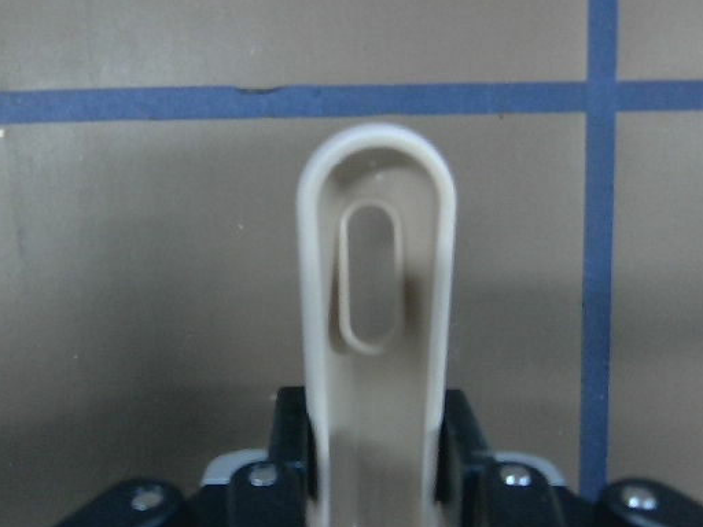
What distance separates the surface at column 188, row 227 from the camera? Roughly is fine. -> 0.20 meters
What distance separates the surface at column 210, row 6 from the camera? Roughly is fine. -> 0.20 meters
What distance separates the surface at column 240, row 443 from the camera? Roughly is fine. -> 0.21 meters
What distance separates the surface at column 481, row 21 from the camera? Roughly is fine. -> 0.20 meters
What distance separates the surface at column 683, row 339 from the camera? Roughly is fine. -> 0.22 meters
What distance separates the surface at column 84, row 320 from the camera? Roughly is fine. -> 0.20 meters
